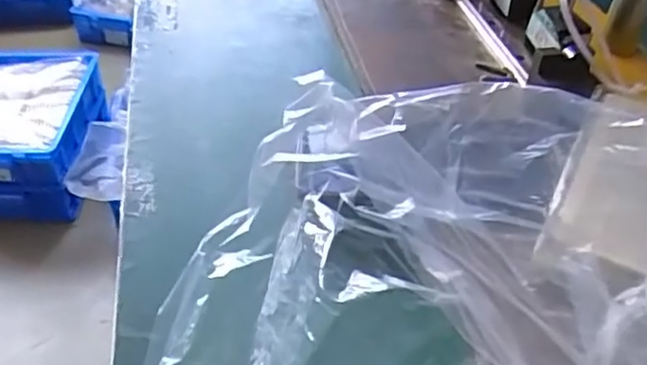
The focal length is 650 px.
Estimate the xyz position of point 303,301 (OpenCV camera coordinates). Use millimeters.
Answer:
(-9, 55, 298)

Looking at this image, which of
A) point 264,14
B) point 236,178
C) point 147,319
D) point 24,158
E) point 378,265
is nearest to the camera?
point 378,265

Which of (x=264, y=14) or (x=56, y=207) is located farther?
(x=56, y=207)

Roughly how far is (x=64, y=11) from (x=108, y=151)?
3.382 feet

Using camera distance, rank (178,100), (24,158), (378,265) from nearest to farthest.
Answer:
(378,265) → (178,100) → (24,158)

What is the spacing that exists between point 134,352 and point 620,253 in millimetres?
267

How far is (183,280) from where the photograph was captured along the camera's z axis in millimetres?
344

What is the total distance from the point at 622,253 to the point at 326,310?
181mm

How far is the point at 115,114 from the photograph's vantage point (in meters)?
1.648

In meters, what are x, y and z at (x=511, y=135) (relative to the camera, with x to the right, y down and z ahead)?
(0.089, -0.023, 0.312)

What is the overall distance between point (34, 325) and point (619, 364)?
129.6 cm

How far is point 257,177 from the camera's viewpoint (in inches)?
14.05

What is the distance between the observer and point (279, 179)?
0.355 meters

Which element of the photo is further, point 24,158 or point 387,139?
point 24,158

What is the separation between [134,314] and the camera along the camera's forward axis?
1.181 feet

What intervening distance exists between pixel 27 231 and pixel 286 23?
1084 mm

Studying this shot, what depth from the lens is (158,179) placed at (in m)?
0.452

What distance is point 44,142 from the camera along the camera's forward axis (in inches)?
54.78

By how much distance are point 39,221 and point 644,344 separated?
1.421m

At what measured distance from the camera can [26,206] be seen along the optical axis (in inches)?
56.73

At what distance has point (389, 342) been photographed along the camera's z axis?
0.953 feet

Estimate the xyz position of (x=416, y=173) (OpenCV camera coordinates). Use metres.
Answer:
(0.043, -0.004, 0.305)
